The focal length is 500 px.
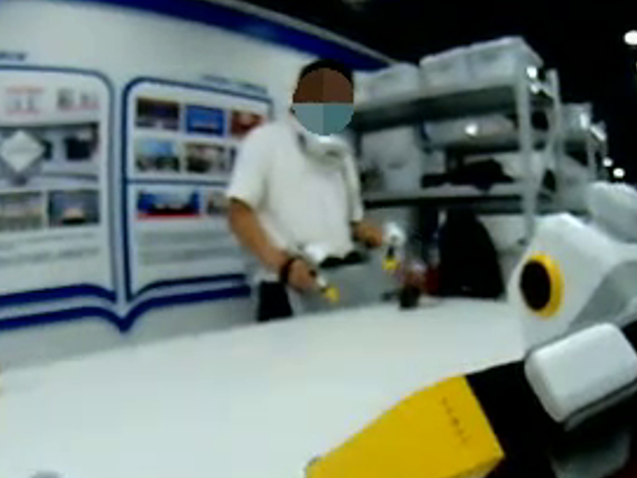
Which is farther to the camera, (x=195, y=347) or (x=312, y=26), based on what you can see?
(x=312, y=26)

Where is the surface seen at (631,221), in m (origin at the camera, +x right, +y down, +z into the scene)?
(0.135, -0.014, 0.187)

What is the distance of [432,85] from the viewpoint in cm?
257.7

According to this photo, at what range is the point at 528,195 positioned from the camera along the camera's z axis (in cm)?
213.6

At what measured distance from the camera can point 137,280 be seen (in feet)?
7.61

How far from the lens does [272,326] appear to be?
137.8 cm

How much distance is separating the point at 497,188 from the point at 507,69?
62.1 cm

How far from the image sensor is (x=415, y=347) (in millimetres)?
1015

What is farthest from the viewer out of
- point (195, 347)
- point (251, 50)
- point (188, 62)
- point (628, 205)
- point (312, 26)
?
point (312, 26)

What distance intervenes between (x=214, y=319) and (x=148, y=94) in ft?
4.14

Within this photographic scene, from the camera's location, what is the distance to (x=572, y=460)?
117 mm

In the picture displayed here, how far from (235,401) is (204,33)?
244.5 centimetres

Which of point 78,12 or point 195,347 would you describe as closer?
point 195,347

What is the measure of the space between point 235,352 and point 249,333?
0.23 meters

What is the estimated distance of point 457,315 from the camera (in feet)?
4.84

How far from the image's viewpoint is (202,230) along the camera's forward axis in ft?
8.56

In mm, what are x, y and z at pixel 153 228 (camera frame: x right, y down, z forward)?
(-819, -72, 2392)

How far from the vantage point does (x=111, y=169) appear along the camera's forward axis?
222.7 centimetres

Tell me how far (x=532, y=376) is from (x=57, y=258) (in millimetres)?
2269

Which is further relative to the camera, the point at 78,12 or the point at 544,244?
the point at 78,12

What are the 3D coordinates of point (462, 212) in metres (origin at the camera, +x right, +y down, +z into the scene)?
(0.752, -0.157, 2.543)

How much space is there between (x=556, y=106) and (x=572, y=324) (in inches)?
113.78

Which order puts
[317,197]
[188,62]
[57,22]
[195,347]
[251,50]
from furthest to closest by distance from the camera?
[251,50] → [188,62] → [57,22] → [317,197] → [195,347]
